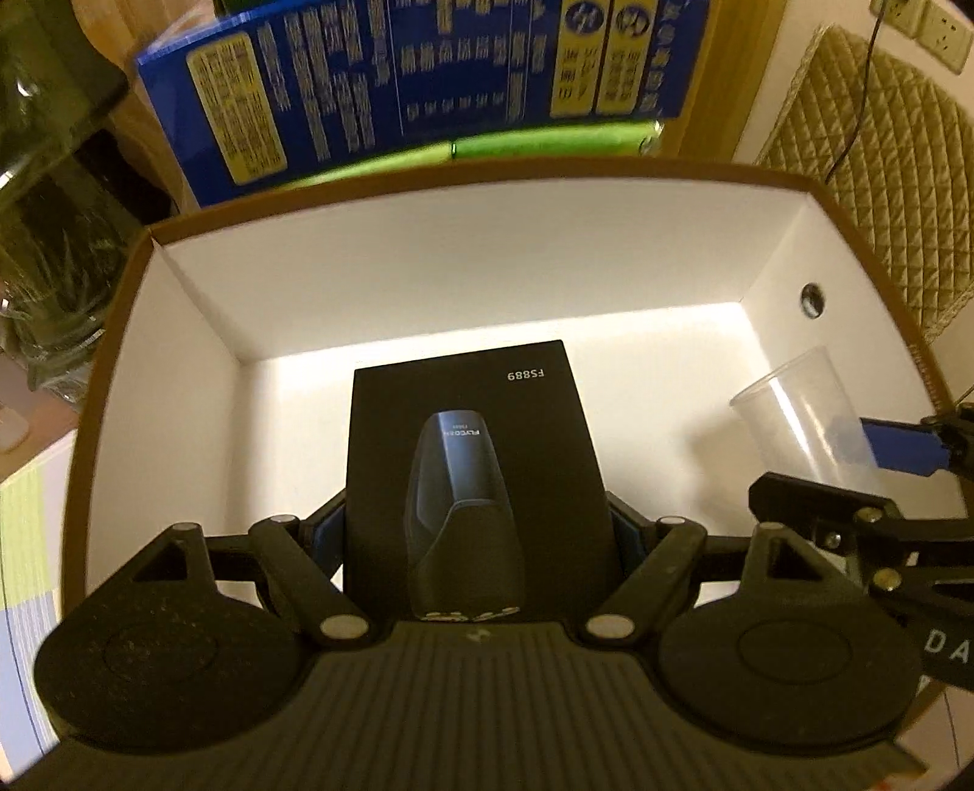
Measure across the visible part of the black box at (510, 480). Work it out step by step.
True span ~ 7.6 cm
Edge pixels: (347, 478), (602, 482)
Span in pixels = sqrt((602 - 347)**2 + (482 - 478)**2) = 255 px
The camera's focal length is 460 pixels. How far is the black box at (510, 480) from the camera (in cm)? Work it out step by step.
Distance = focal length * true span / span in pixels = 460 * 7.6 / 255 = 13.7 cm
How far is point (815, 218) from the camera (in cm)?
18.4
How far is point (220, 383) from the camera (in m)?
0.22
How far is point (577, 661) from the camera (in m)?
0.05
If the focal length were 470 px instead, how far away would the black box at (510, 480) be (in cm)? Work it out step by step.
Distance = focal length * true span / span in pixels = 470 * 7.6 / 255 = 14.0 cm
